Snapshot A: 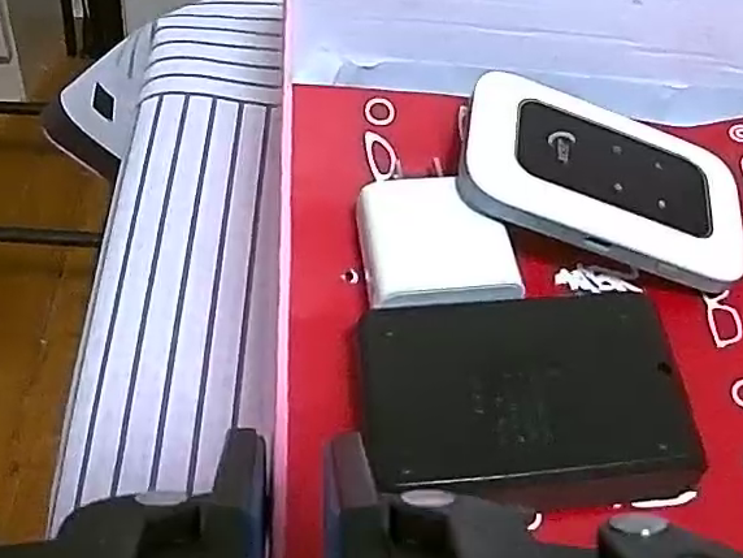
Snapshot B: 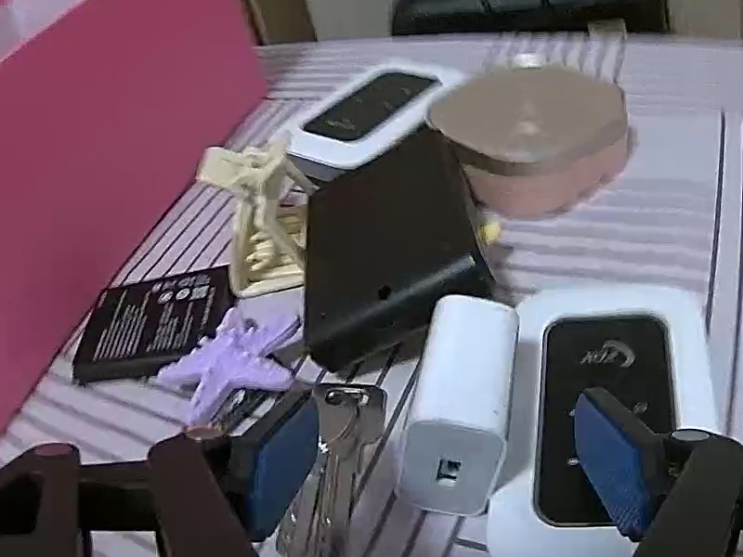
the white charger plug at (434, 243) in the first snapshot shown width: 1.8 inches
